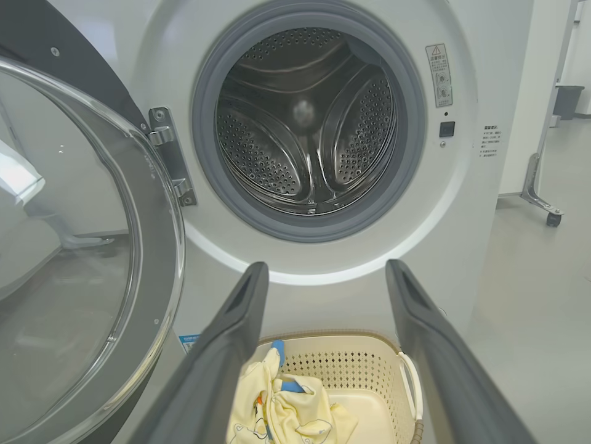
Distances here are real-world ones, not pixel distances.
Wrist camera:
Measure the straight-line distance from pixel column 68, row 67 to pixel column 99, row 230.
about 5.9 in
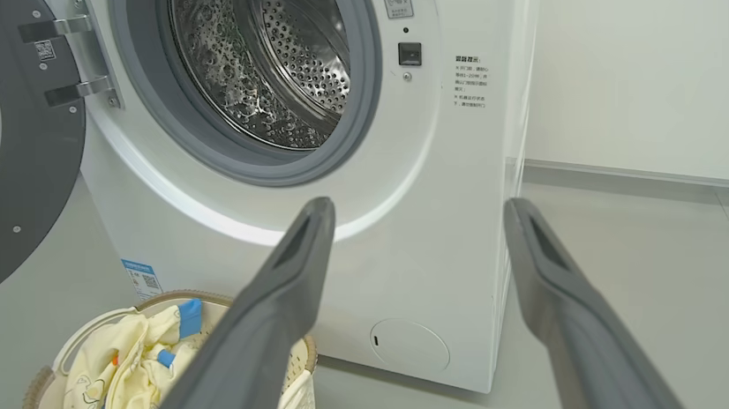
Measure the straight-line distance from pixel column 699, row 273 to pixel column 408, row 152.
about 27.5 in
